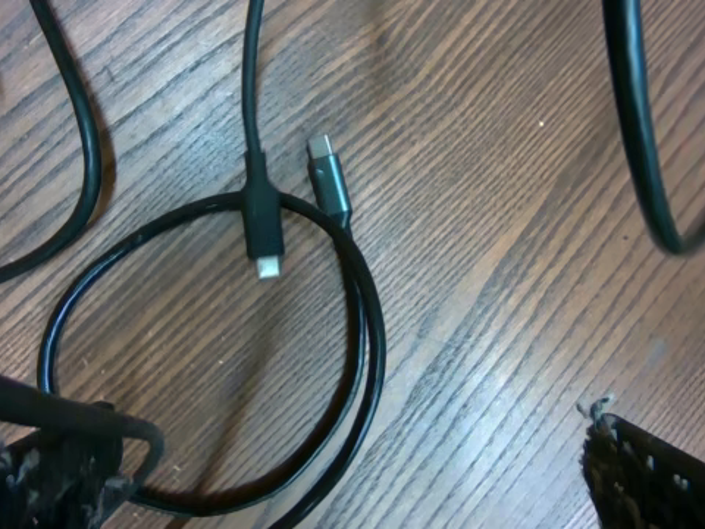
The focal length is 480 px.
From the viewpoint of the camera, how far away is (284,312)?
7.05 inches

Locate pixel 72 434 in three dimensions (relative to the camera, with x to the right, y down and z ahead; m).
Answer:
(-0.047, 0.029, 0.080)

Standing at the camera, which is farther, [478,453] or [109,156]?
[478,453]

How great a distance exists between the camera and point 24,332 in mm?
161

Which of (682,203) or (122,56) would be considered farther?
(682,203)

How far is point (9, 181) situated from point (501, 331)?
188 mm

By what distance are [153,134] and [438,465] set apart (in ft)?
0.556

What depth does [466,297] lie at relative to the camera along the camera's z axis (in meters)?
0.194

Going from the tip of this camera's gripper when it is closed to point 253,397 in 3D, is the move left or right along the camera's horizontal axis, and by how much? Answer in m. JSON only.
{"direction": "left", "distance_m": 0.038}

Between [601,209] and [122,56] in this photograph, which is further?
[601,209]

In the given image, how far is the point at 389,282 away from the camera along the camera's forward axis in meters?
0.187

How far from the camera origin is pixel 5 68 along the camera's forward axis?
153 mm

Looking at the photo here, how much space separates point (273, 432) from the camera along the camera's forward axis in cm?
18.3

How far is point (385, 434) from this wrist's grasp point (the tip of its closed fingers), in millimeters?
105

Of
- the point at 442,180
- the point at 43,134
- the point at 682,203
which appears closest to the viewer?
the point at 43,134

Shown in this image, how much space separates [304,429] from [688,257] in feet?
0.619

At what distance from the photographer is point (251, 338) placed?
0.583 feet

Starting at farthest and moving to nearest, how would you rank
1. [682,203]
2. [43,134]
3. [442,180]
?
[682,203] > [442,180] > [43,134]

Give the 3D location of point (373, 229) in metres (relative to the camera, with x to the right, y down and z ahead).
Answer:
(0.008, -0.013, 0.183)

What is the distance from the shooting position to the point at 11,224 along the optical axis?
0.157 metres

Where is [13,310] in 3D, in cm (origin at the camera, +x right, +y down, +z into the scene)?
(-11.3, 1.5, 16.0)

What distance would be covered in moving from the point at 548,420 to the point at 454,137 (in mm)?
130

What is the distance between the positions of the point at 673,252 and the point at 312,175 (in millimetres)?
167

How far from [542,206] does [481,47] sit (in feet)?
0.224

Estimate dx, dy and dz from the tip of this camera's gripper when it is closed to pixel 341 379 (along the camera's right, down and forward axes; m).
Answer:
(-0.005, 0.011, 0.091)

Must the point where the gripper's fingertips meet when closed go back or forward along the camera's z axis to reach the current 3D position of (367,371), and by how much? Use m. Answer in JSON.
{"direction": "forward", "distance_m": 0.093}

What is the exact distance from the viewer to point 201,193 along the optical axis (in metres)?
0.169
